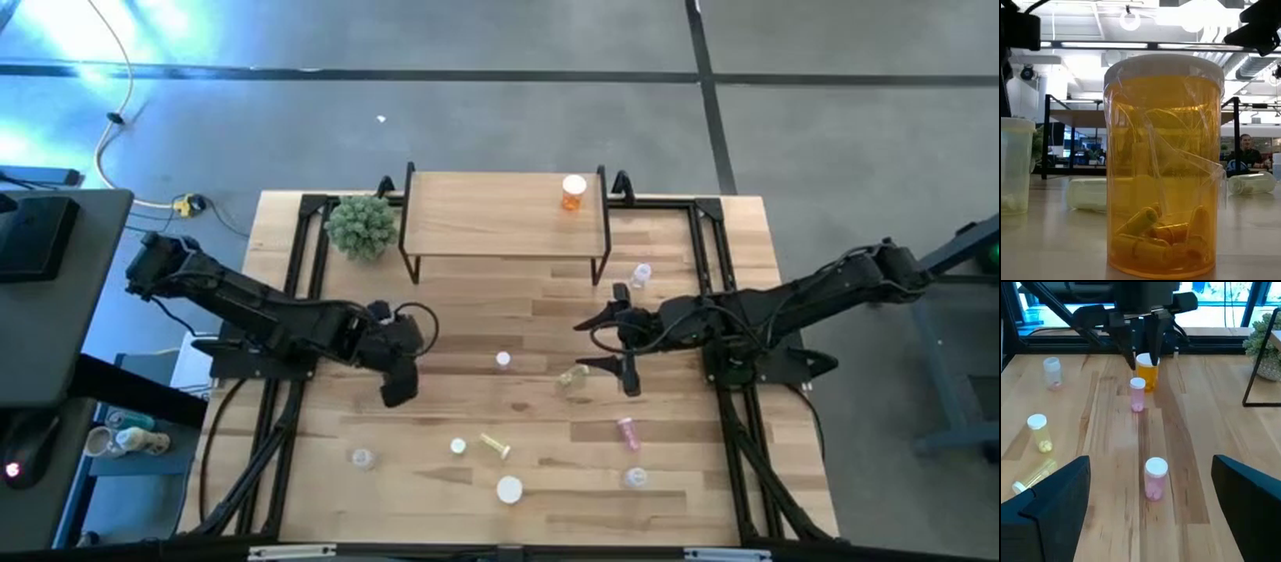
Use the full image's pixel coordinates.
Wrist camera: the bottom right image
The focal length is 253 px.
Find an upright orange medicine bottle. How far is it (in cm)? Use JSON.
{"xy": [1147, 372], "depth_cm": 49.2}
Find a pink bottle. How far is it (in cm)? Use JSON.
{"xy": [1155, 486], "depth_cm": 31.1}
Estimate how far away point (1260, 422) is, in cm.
45.1
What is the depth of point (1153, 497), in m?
0.33
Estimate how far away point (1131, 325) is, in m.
0.37
